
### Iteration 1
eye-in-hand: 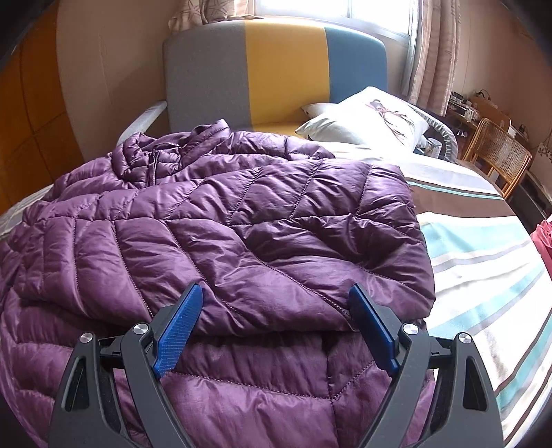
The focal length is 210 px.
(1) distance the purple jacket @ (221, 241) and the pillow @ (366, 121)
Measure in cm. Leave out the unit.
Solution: 58.9
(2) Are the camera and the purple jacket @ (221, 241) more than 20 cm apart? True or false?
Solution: False.
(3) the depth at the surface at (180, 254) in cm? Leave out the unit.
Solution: 12.7
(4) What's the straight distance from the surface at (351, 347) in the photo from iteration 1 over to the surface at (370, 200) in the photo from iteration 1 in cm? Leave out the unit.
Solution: 10.7

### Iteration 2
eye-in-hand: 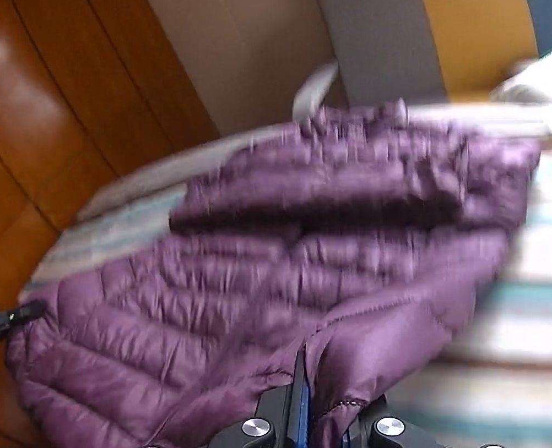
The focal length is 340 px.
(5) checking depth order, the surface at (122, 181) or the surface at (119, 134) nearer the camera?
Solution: surface at (122, 181)
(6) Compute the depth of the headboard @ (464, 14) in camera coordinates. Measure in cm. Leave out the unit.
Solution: 85.3

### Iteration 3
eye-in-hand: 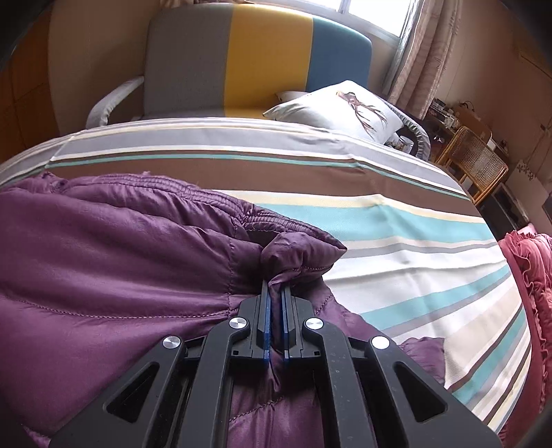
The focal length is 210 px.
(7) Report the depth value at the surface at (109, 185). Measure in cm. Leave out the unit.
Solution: 9.8
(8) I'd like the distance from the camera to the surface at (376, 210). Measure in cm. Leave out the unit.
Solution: 20.1

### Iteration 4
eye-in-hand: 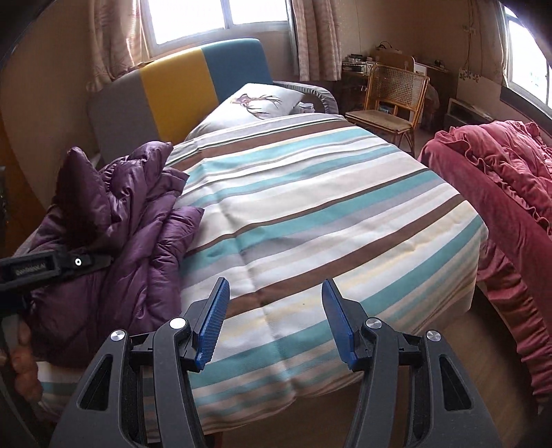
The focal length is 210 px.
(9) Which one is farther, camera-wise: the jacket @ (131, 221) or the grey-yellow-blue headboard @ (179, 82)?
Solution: grey-yellow-blue headboard
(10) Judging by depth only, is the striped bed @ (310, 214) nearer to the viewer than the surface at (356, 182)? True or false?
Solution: True.
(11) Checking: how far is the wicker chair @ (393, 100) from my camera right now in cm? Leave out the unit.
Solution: 99.9
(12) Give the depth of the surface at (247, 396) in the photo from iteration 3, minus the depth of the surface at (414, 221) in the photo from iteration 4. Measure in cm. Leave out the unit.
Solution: -15.3
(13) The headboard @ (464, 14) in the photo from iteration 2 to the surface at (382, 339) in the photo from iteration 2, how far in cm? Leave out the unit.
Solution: 119.7
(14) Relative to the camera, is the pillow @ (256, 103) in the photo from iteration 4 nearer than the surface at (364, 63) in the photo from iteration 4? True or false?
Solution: True.
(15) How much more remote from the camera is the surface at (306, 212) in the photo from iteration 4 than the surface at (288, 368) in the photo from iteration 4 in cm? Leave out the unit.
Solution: 11.2
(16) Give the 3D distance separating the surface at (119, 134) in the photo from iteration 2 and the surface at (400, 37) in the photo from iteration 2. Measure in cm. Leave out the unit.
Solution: 119.9
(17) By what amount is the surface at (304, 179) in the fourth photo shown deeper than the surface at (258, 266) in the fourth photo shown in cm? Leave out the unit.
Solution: 9.8
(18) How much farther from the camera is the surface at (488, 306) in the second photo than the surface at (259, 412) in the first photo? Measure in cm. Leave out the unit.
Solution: 15.1
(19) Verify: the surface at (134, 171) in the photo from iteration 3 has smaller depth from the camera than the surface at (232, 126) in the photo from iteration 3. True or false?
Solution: True.
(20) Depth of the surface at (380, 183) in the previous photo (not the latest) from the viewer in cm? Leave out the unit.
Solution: 23.9
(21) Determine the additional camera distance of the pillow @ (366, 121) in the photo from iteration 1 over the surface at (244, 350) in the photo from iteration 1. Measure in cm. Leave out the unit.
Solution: 42.5
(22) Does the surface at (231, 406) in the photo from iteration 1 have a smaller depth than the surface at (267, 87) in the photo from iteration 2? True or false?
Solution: True.
